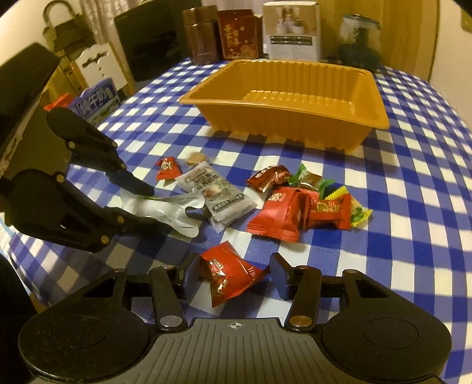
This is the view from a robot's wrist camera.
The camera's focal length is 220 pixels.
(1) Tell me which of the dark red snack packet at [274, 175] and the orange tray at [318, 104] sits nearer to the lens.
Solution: dark red snack packet
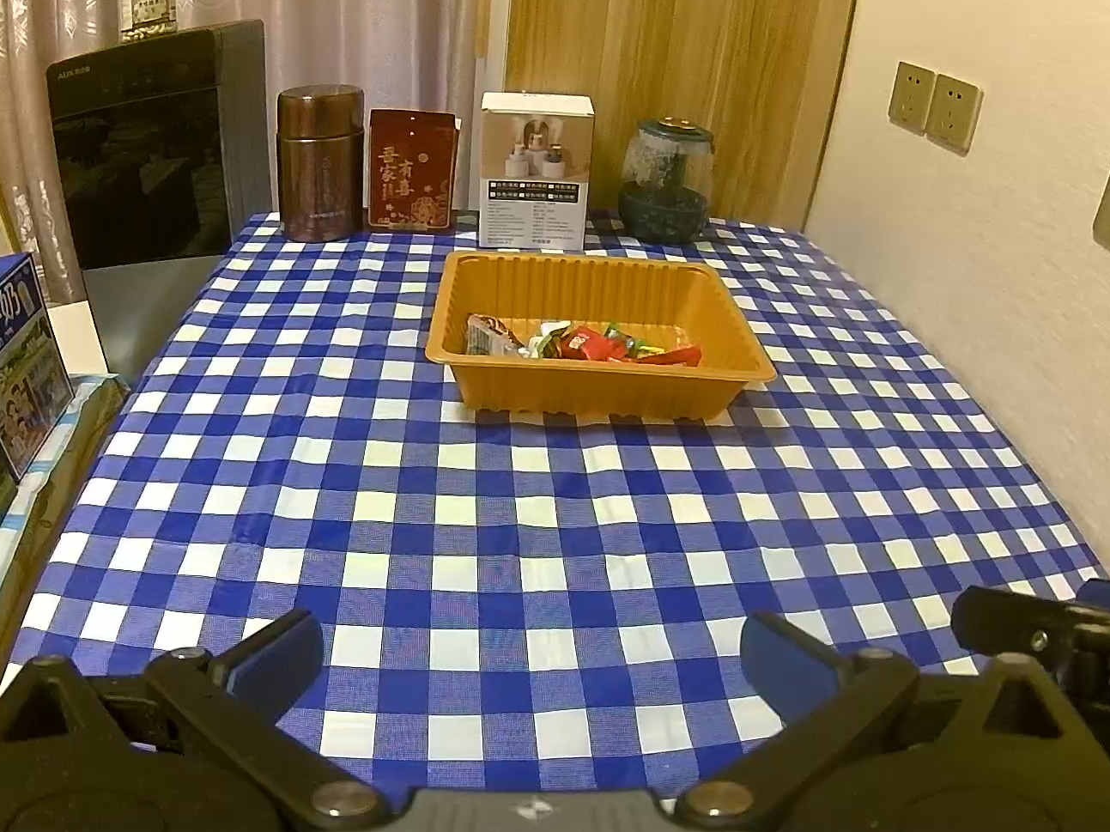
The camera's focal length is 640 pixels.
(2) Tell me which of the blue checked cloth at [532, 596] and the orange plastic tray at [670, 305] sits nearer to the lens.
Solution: blue checked cloth
